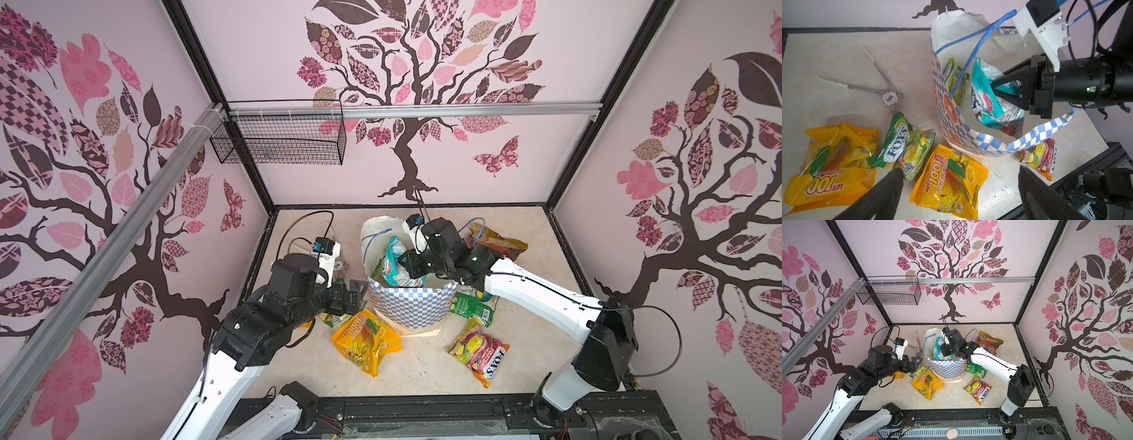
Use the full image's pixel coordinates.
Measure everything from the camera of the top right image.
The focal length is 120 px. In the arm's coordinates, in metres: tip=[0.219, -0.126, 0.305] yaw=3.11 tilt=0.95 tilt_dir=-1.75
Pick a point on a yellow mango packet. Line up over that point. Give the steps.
Yellow mango packet: pixel (949, 182)
Going straight down, the gripper lands at: (939, 172)
Gap right in the picture ≈ 0.024 m
Gap up in the picture ≈ -0.019 m
Picture right, in the arm's axes = (cos(yaw), sin(yaw)) = (cos(3.11), sin(3.11)) = (-1.000, 0.032)
Picture up, in the arm's axes = (-sin(yaw), cos(yaw)) = (-0.032, -1.000)
Move = gap right × picture right + gap up × picture up = 0.024 × (-1.000, 0.032) + (-0.019) × (-0.032, -1.000) = (-0.023, 0.020) m
New position = tip + move = (0.219, -0.126) + (-0.023, 0.020) = (0.196, -0.106) m
Distance to move = √((-0.023)² + 0.020²) = 0.030 m
Lined up already (within 0.02 m)? 0.030 ≥ 0.02, so no
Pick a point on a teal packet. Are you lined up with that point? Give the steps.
Teal packet: pixel (987, 91)
Going straight down, the gripper lands at: (939, 172)
Gap right in the picture ≈ 0.060 m
Gap up in the picture ≈ 0.114 m
Picture right, in the arm's axes = (cos(yaw), sin(yaw)) = (cos(3.11), sin(3.11)) = (-1.000, 0.032)
Picture up, in the arm's axes = (-sin(yaw), cos(yaw)) = (-0.032, -1.000)
Move = gap right × picture right + gap up × picture up = 0.060 × (-1.000, 0.032) + 0.114 × (-0.032, -1.000) = (-0.064, -0.112) m
New position = tip + move = (0.219, -0.126) + (-0.064, -0.112) = (0.155, -0.238) m
Distance to move = √((-0.064)² + (-0.112)²) = 0.129 m
Lined up (within 0.02 m)? 0.129 ≥ 0.02, so no
